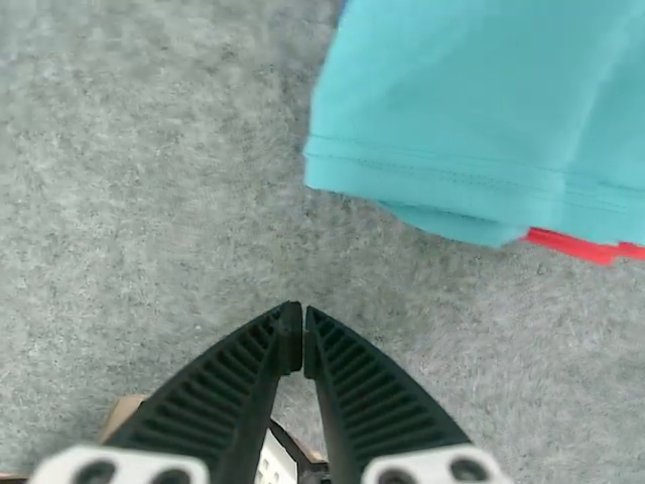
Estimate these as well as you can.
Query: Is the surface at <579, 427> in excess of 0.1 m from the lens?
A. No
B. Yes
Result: B. Yes
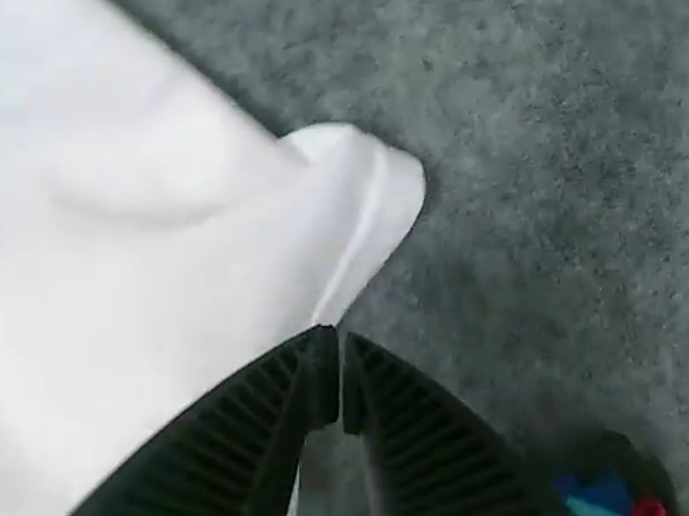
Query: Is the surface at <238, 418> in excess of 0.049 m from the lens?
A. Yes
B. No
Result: A. Yes
